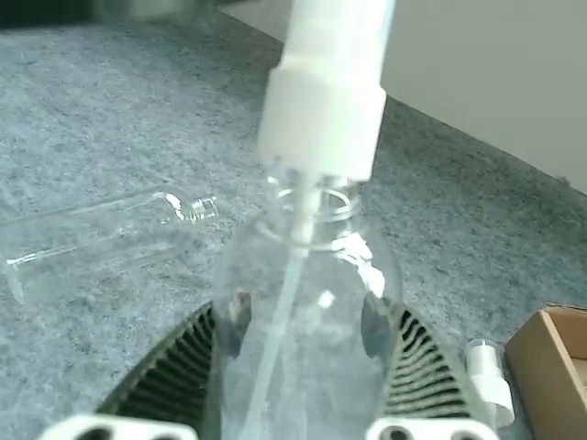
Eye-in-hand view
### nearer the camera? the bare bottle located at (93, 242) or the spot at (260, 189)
Pretty sure it's the bare bottle located at (93, 242).

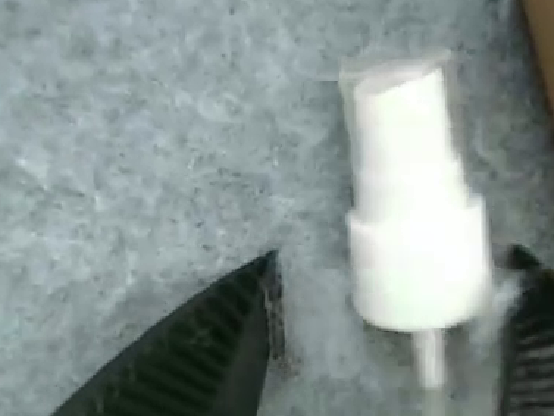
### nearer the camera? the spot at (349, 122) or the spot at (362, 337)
Pretty sure it's the spot at (349, 122).

